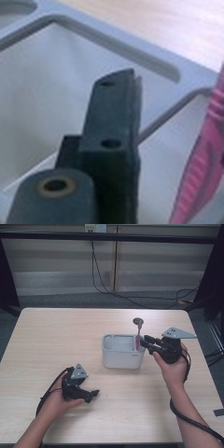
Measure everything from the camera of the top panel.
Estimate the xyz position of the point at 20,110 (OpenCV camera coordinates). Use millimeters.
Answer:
(-44, -1, 237)

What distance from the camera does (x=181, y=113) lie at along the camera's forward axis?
0.15m

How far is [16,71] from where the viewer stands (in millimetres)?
208

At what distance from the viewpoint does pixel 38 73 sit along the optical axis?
0.22 metres

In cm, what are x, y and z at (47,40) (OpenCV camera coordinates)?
(-2.7, -3.1, 20.4)

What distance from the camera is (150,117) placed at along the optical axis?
14.0cm

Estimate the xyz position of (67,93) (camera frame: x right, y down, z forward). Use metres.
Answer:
(-0.021, -0.009, 0.229)

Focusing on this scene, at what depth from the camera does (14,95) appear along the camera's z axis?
0.730ft

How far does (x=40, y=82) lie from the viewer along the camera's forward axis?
227mm

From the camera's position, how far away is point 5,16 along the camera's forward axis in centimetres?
21.4

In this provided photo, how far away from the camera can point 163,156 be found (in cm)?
17.1

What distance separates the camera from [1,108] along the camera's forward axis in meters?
0.22
